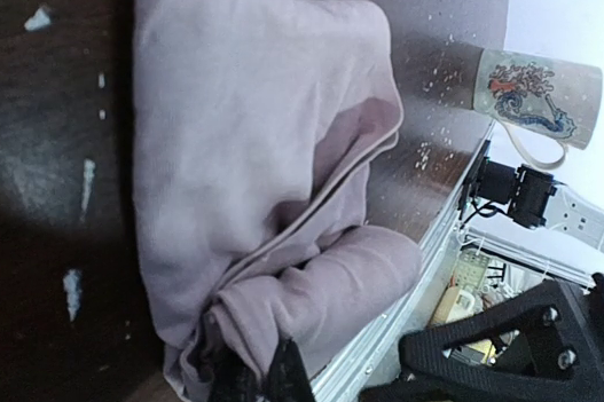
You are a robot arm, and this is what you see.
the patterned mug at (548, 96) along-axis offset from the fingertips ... 24.8 centimeters
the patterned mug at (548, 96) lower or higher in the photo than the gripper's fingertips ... higher
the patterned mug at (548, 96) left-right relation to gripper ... right
